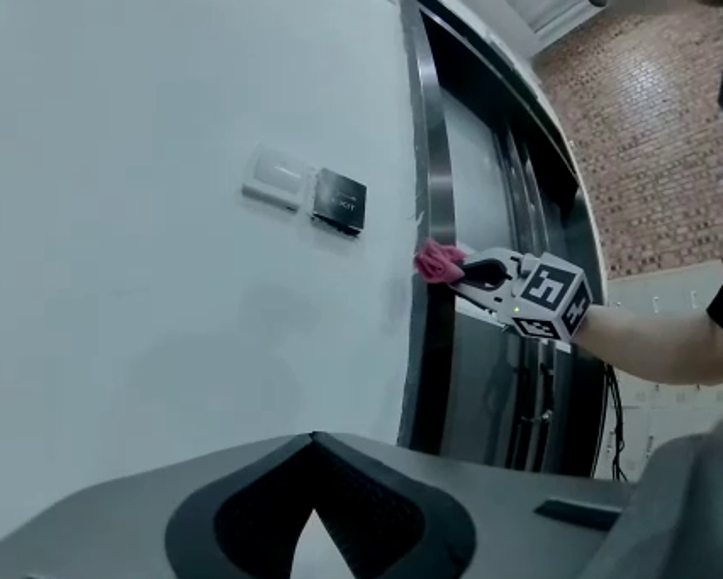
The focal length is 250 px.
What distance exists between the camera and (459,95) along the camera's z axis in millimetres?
1151

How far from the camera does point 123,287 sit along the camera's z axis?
20.1 centimetres

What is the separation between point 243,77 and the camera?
1.047 feet

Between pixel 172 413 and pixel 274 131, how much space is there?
0.405 metres

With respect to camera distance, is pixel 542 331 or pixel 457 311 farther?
pixel 457 311

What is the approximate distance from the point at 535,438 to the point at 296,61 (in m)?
1.495

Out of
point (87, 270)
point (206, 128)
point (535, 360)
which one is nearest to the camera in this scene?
point (87, 270)

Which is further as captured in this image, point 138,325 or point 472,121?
point 472,121

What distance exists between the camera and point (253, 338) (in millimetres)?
278

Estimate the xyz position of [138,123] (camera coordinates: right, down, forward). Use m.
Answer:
(-0.281, -0.226, 0.223)

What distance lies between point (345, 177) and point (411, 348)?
0.939ft

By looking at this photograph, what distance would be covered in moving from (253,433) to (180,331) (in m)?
0.146

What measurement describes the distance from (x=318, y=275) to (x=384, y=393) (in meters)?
0.200

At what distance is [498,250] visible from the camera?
367 millimetres

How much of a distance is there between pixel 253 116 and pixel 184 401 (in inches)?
15.86

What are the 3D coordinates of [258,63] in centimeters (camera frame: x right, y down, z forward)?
(-16.1, -40.0, 33.9)

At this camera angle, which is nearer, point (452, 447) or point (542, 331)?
point (542, 331)

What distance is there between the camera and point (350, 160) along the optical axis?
0.413 metres

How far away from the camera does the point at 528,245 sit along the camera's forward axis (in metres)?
1.084

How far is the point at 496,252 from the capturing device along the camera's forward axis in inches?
14.46

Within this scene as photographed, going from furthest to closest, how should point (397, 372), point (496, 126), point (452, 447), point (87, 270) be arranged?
1. point (496, 126)
2. point (452, 447)
3. point (397, 372)
4. point (87, 270)

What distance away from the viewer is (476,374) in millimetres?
813

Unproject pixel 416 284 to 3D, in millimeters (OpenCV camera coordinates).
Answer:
(90, -9, 422)
